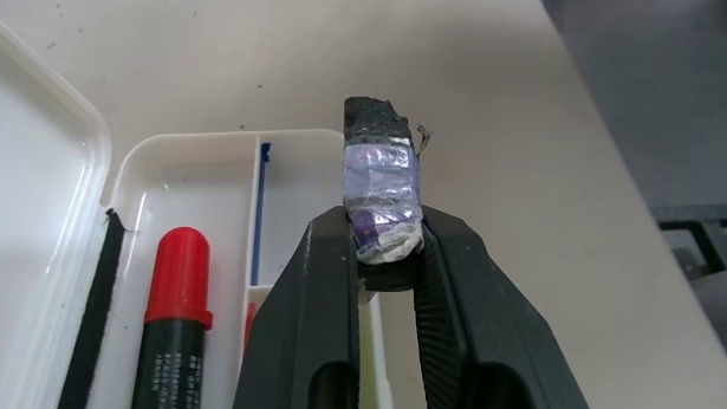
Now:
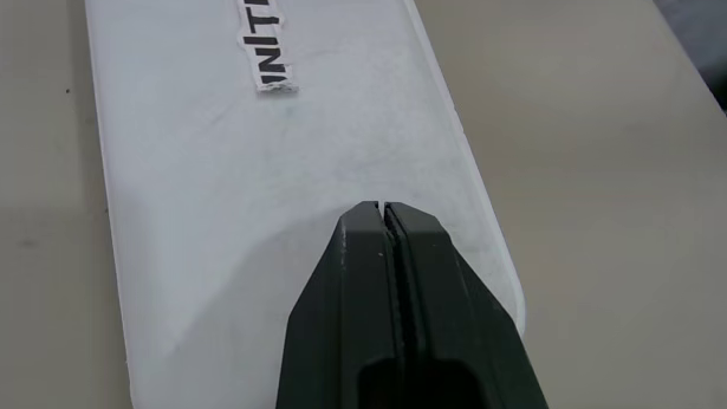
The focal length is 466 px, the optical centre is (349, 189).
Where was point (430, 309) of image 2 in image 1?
on the gripper
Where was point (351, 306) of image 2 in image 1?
on the gripper
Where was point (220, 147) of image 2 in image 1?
out of view
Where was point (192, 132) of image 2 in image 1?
out of view
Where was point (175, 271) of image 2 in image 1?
out of view
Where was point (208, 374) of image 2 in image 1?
out of view
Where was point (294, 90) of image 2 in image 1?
out of view
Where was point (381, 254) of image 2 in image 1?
on the gripper
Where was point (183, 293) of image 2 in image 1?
out of view
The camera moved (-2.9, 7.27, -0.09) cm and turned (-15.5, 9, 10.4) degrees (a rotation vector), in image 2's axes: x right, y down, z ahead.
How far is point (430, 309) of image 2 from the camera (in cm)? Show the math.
Same point in image 1: it moves with the camera, so can't triangulate
Depth ~ 6.2 cm
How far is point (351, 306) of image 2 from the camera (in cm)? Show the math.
Same point in image 1: it moves with the camera, so can't triangulate
Depth ~ 6.2 cm
